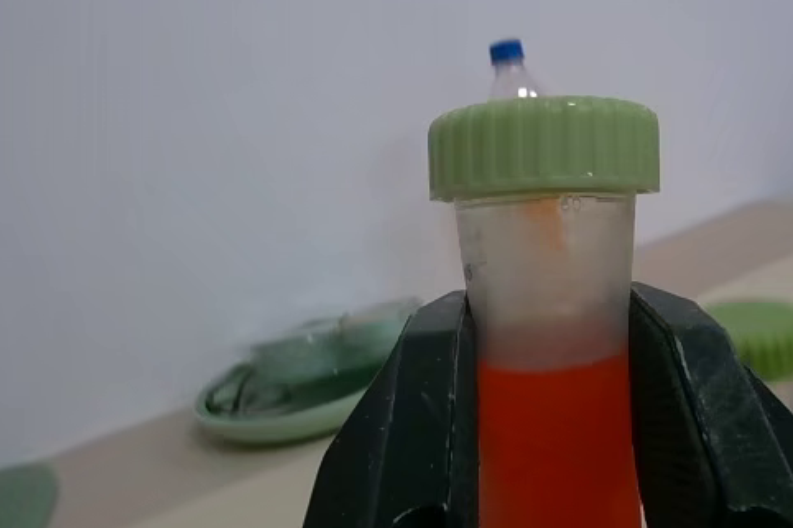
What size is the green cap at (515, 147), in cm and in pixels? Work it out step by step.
Actual size ≈ 3.1 cm
Endpoints: (430, 151), (658, 142)
Apparent size = √((658 - 430)² + (151 - 142)²) = 228 px
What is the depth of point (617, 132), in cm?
8.2
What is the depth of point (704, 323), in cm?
8.1
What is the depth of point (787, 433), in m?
0.064
